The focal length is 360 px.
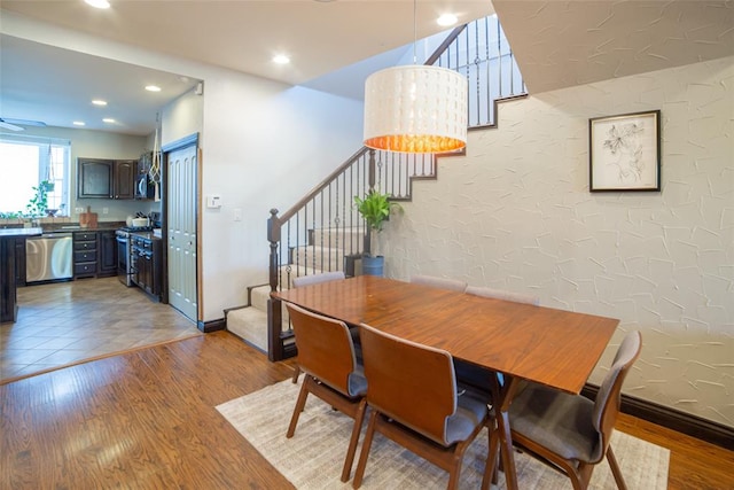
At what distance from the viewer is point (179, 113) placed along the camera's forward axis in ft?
14.3

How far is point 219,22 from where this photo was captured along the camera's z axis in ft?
9.39

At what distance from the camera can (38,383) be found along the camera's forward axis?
110 inches

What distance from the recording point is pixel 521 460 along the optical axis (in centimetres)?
198

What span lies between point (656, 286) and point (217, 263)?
3926 mm

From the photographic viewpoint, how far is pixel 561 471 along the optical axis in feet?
4.66

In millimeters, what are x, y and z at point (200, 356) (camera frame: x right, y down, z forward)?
(-1550, 1033, 3340)

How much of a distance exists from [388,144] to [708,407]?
2562 millimetres

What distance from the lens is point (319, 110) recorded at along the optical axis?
16.0 ft

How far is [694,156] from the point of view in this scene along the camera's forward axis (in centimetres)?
222

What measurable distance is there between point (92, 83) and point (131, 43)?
1.13 m

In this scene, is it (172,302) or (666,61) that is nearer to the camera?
(666,61)

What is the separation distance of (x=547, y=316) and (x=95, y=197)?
787 centimetres

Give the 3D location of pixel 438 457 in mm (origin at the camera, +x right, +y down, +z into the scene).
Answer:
(301, 892, 1512)

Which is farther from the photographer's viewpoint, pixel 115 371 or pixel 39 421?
pixel 115 371

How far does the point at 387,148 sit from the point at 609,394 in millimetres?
1582

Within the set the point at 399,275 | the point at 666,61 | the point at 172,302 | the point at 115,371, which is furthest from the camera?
the point at 172,302

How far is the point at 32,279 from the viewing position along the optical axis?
5.95 metres

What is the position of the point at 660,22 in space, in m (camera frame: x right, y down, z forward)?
(1.64, -1.24, 2.01)

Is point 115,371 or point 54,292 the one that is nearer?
point 115,371

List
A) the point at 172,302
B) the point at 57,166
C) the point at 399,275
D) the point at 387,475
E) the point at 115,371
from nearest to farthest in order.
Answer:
the point at 387,475 < the point at 115,371 < the point at 399,275 < the point at 172,302 < the point at 57,166

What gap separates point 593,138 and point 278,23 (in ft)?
8.38

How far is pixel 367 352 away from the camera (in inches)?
63.7
